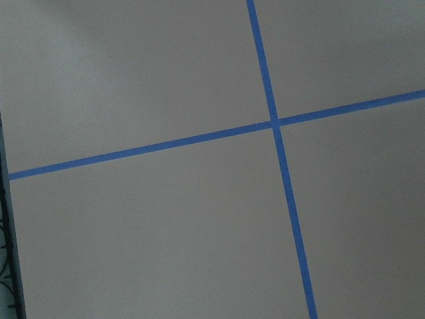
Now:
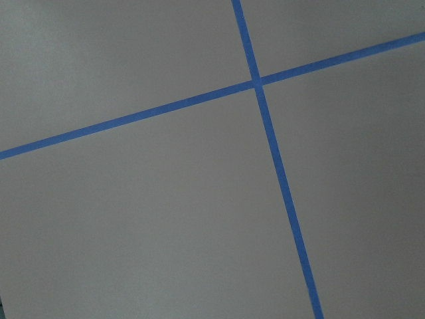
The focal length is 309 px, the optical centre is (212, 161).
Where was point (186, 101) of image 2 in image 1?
[209, 135]
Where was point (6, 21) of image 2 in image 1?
[56, 53]
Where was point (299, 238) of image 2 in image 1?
[305, 271]
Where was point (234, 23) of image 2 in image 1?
[257, 69]
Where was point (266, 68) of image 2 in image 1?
[285, 111]
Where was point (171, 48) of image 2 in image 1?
[199, 87]
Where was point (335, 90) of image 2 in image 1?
[347, 135]
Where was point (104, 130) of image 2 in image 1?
[133, 155]
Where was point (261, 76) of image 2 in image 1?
[279, 117]
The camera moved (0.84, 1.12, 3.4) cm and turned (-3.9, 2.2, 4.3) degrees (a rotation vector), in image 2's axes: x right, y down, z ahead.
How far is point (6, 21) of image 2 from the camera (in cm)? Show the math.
In image 1: (56, 53)
Lens distortion: small
Without the rotation = (56, 53) rotated by (3.9, -2.2, -4.3) degrees = (28, 39)
Shift in x = 28 - 6 = 22 px
Pixels from centre = 28 - 212 = -184 px
Depth = (focal length · move right - pixels from centre · move ahead) / shift = (309 · 0.84 - (-184) · 3.4) / 22 = (259.56 - (-625.6)) / 22 = 885.16 / 22 = 40.2 cm
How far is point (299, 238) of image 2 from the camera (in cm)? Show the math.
In image 1: (305, 271)
Lens distortion: small
Without the rotation = (305, 271) rotated by (3.9, -2.2, -4.3) degrees = (297, 240)
Shift in x = 297 - 299 = -2 px, too small to triangulate
Depth by eye ≈ 36.7 cm
